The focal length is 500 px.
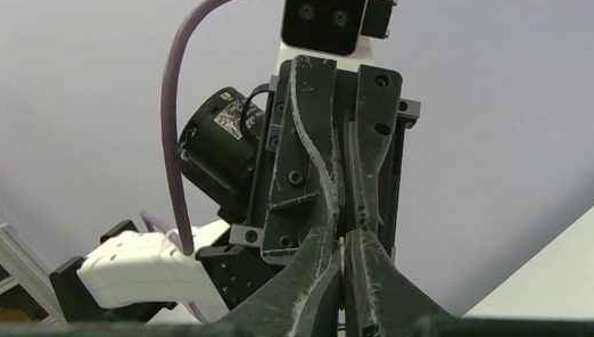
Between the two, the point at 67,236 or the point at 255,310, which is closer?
the point at 255,310

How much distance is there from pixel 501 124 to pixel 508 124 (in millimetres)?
11

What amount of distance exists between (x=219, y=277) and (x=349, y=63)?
191 millimetres

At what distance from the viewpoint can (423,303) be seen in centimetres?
8.7

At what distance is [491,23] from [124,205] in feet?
2.02

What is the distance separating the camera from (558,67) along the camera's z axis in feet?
2.41

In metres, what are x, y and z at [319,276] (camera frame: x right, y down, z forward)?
(0.005, 0.022, 0.103)

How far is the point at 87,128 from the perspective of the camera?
2.449ft

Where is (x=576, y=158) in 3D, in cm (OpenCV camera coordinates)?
(45.0, -1.6, 75.0)

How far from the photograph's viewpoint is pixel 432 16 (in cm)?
73.1

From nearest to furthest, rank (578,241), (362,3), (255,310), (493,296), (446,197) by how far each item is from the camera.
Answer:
(255,310) → (362,3) → (578,241) → (493,296) → (446,197)

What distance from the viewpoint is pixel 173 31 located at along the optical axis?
731 mm

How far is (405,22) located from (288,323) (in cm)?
71.9

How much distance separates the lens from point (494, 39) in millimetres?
733

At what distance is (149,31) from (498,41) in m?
0.52

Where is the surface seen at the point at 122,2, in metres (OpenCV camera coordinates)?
(-0.243, -0.233, 0.727)

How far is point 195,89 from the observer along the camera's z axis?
0.74 meters

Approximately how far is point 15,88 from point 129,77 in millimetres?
157

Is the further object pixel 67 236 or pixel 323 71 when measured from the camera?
pixel 67 236

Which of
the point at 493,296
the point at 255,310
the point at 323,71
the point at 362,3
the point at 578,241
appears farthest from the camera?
the point at 493,296

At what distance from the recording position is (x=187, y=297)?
0.43 meters

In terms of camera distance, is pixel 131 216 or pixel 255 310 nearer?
pixel 255 310

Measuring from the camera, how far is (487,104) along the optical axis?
2.441 feet
